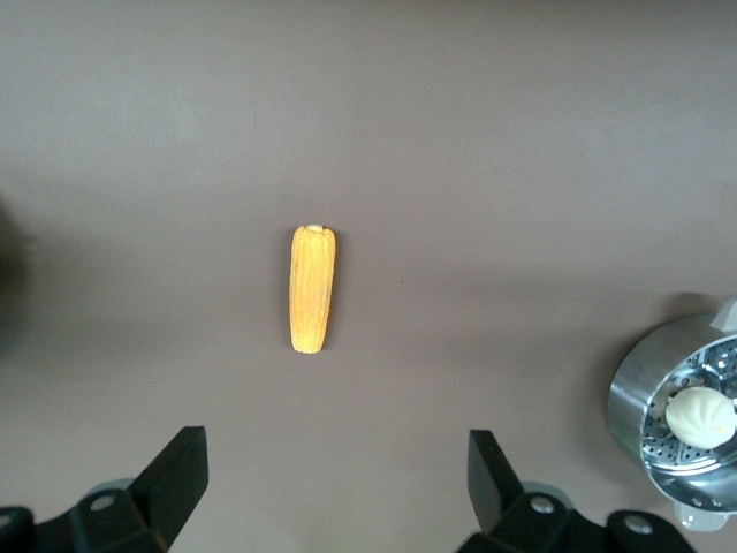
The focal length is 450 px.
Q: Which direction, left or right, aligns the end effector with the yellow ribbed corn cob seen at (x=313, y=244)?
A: left
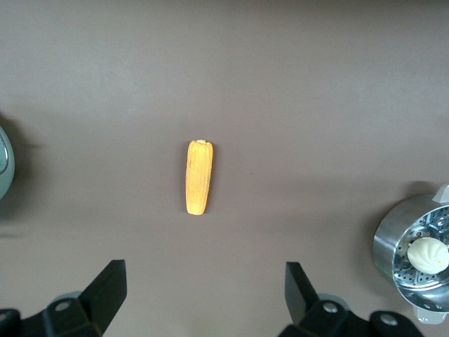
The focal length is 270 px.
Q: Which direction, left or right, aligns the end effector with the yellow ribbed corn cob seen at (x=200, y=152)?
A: left
